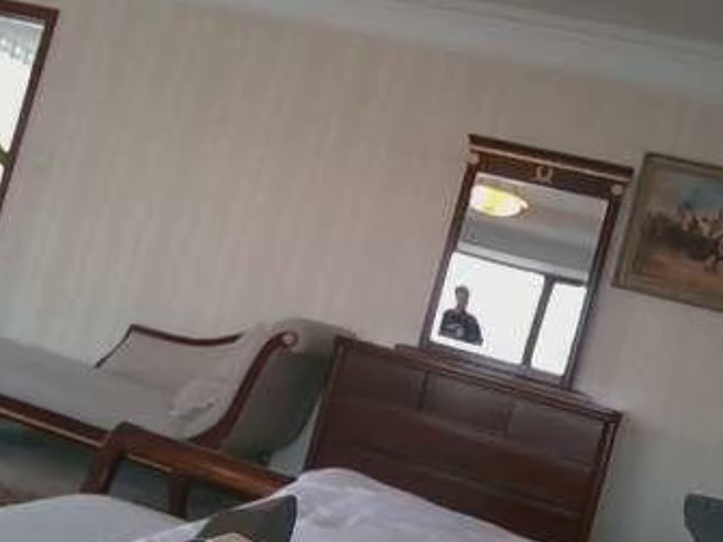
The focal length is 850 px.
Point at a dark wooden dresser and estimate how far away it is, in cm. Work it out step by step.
Location: (512, 452)
Edge pixels: (323, 402), (603, 480)
Apparent size = sqrt((603 - 323)**2 + (480 - 402)**2) = 291 px
Physical size ~ 112.7 cm
Distance = focal length * physical size / apparent size = 850 * 112.7 / 291 = 329.2 cm
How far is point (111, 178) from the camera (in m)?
4.163
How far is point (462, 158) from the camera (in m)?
3.831
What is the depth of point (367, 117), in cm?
393.5
